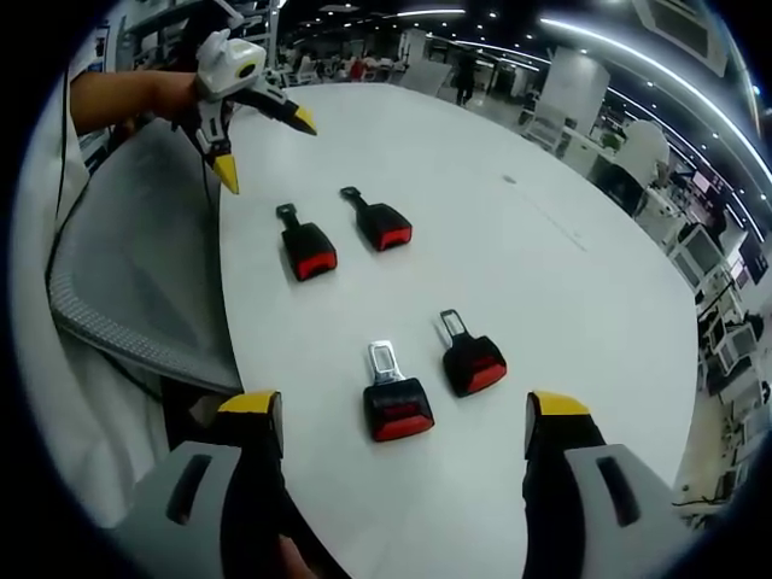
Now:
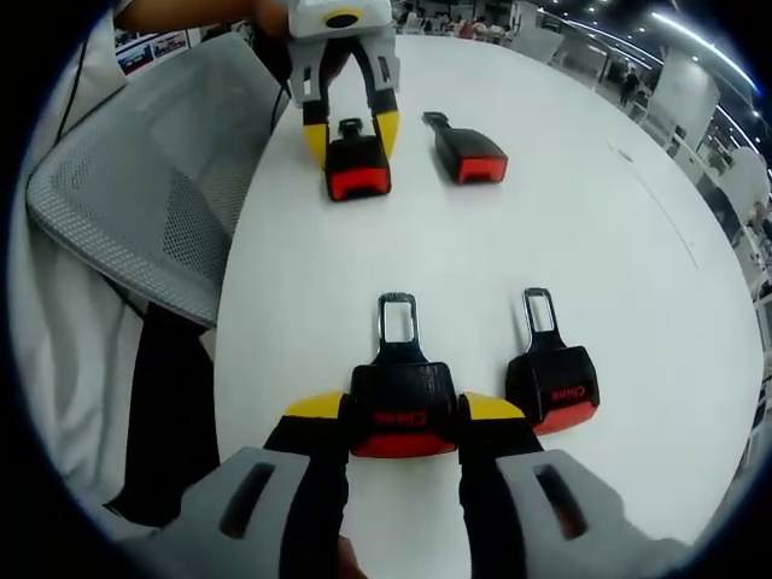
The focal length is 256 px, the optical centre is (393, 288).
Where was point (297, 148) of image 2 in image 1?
[249, 238]
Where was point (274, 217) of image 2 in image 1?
[256, 301]
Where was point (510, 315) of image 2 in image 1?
[435, 330]
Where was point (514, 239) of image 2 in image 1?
[426, 281]
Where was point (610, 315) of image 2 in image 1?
[507, 310]
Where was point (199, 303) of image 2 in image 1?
[225, 377]
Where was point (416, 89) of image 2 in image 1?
[328, 162]
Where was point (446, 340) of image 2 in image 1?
[402, 356]
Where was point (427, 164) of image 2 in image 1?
[353, 236]
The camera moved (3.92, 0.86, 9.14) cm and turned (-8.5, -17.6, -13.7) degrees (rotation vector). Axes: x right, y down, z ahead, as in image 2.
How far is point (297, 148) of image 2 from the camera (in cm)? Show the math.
Match in image 1: (249, 238)
Lens distortion: too large to triangulate
Depth by eye ≈ 25.2 cm
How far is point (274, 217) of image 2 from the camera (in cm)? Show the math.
Match in image 1: (256, 301)
Lens distortion: too large to triangulate
Depth by eye ≈ 19.8 cm
